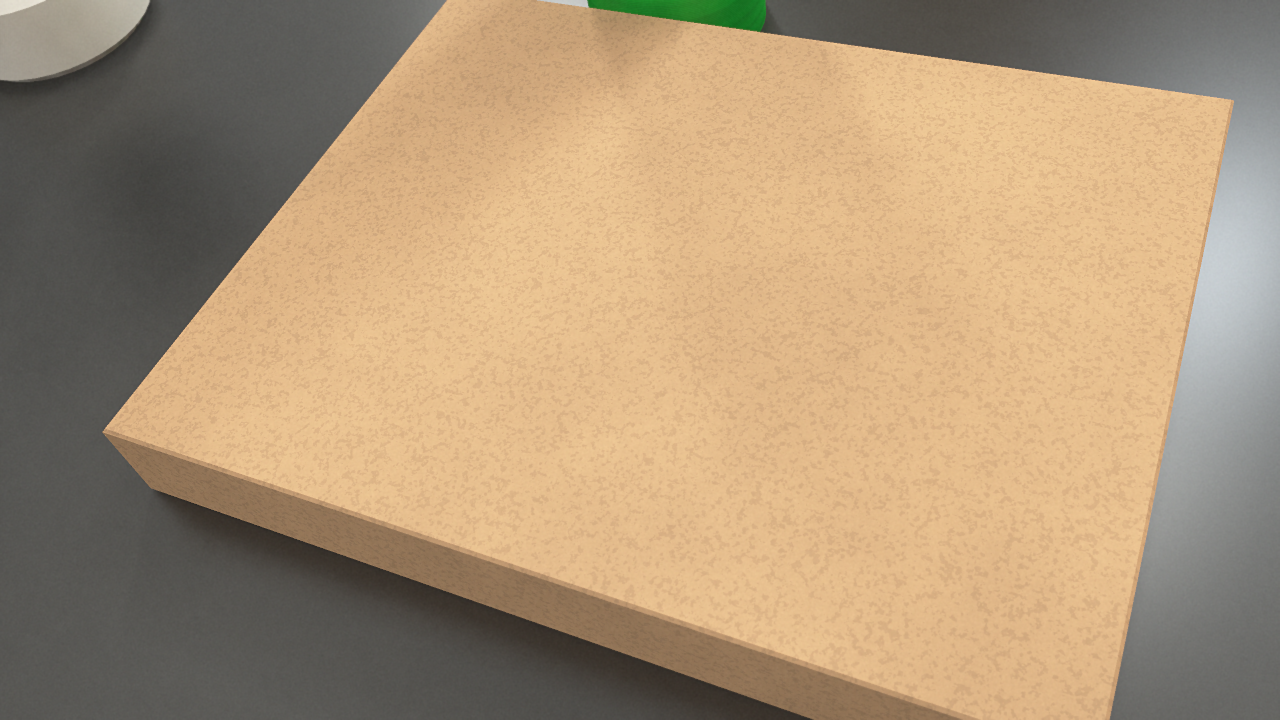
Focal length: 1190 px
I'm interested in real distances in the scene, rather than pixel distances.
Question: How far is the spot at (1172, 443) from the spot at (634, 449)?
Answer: Straight-line distance, the spot at (1172, 443) to the spot at (634, 449): 128 mm.

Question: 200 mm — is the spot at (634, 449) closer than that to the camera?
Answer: no

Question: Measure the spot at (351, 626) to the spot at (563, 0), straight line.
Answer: The distance separating the spot at (351, 626) and the spot at (563, 0) is roughly 244 mm.

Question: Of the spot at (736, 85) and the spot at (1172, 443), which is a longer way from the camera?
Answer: Seen from the camera, of the spot at (736, 85) and the spot at (1172, 443) the further one is the spot at (736, 85).

